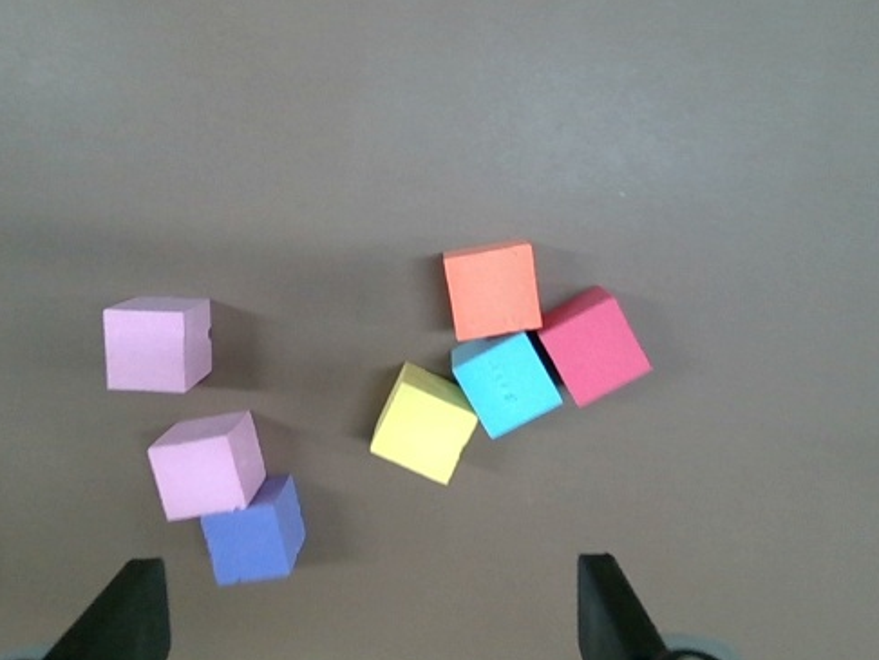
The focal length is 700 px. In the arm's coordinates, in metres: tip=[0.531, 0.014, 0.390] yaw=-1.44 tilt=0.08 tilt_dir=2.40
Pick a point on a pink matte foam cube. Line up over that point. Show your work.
Pink matte foam cube: pixel (156, 339)
Going straight down, the gripper lands at: (432, 302)
Error right in the image ≈ -0.195 m
Error up in the image ≈ -0.017 m
Image right, in the arm's axes = (cos(yaw), sin(yaw)) = (cos(-1.44), sin(-1.44)) = (0.130, -0.991)
Image up, in the arm's axes = (-sin(yaw), cos(yaw)) = (0.991, 0.130)
Move = error right × image right + error up × image up = -0.195 × (0.130, -0.991) + (-0.017) × (0.991, 0.130) = (-0.042, 0.191) m
New position = tip + move = (0.531, 0.014) + (-0.042, 0.191) = (0.489, 0.205) m
Distance to move = √((-0.042)² + 0.191²) = 0.196 m
Lined up before the move (within 0.02 m)? 0.196 ≥ 0.02, so no
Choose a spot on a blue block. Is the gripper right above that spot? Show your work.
Blue block: pixel (501, 375)
Going straight down, the gripper lands at: (432, 302)
Error right in the image ≈ 0.051 m
Error up in the image ≈ -0.044 m
Image right, in the arm's axes = (cos(yaw), sin(yaw)) = (cos(-1.44), sin(-1.44)) = (0.130, -0.991)
Image up, in the arm's axes = (-sin(yaw), cos(yaw)) = (0.991, 0.130)
Move = error right × image right + error up × image up = 0.051 × (0.130, -0.991) + (-0.044) × (0.991, 0.130) = (-0.037, -0.056) m
New position = tip + move = (0.531, 0.014) + (-0.037, -0.056) = (0.494, -0.042) m
Distance to move = √((-0.037)² + (-0.056)²) = 0.067 m
Lined up (within 0.02 m)? 0.067 ≥ 0.02, so no
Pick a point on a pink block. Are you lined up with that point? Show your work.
Pink block: pixel (208, 471)
Going straight down, the gripper lands at: (432, 302)
Error right in the image ≈ -0.165 m
Error up in the image ≈ -0.117 m
Image right, in the arm's axes = (cos(yaw), sin(yaw)) = (cos(-1.44), sin(-1.44)) = (0.130, -0.991)
Image up, in the arm's axes = (-sin(yaw), cos(yaw)) = (0.991, 0.130)
Move = error right × image right + error up × image up = -0.165 × (0.130, -0.991) + (-0.117) × (0.991, 0.130) = (-0.137, 0.148) m
New position = tip + move = (0.531, 0.014) + (-0.137, 0.148) = (0.394, 0.162) m
Distance to move = √((-0.137)² + 0.148²) = 0.202 m
Lined up (within 0.02 m)? 0.202 ≥ 0.02, so no
